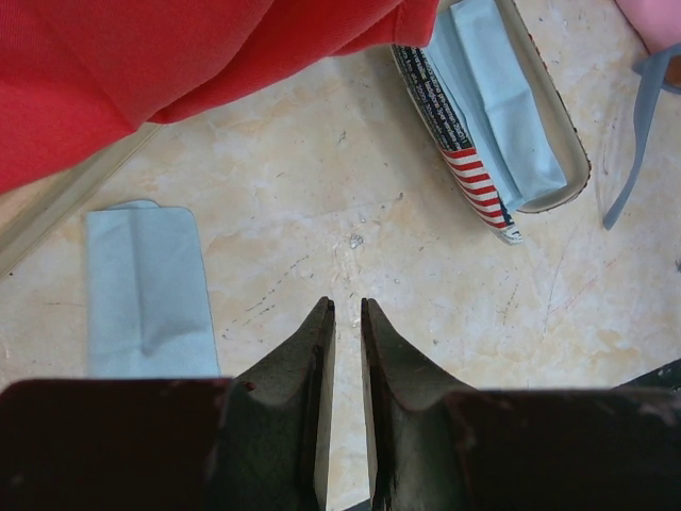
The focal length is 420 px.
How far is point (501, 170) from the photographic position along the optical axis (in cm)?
27.6

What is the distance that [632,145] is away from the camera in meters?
0.356

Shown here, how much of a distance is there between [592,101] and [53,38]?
36.6 centimetres

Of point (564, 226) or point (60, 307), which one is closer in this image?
point (60, 307)

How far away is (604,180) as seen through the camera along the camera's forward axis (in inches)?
13.51

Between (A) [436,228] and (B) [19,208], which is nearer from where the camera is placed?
(B) [19,208]

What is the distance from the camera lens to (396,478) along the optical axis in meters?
0.061

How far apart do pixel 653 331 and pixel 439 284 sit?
0.226 m

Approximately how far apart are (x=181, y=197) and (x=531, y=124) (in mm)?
220

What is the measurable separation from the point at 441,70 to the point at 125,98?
19.7cm

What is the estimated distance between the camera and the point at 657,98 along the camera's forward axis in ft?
1.200

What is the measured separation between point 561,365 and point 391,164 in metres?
0.208

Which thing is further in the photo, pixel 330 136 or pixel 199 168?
pixel 330 136

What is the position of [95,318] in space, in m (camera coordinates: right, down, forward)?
(-0.127, 0.032, 0.209)

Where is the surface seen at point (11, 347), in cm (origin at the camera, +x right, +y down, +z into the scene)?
(-16.2, 4.4, 19.9)

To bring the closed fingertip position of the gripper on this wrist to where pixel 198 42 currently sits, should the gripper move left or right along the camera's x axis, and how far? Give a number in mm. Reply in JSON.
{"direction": "left", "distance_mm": 40}

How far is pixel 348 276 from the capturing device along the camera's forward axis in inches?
10.31

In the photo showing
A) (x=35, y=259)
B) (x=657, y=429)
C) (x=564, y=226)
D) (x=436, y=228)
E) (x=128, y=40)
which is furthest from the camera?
(x=564, y=226)

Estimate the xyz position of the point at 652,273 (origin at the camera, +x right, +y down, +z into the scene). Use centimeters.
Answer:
(27.1, 1.5, 36.3)

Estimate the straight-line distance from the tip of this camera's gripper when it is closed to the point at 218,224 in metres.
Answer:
0.118

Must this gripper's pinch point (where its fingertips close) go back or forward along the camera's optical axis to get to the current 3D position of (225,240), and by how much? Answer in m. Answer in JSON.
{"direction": "forward", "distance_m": 0.086}

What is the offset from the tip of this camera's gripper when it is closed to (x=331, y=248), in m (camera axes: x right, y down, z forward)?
(-0.010, -0.024, 0.109)

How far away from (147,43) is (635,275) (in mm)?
396

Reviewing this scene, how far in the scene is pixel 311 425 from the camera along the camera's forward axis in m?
0.071

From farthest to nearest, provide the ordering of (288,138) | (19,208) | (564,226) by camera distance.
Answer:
(564,226)
(288,138)
(19,208)

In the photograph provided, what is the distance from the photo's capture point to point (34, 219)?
0.175m

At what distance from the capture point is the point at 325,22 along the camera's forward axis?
0.101m
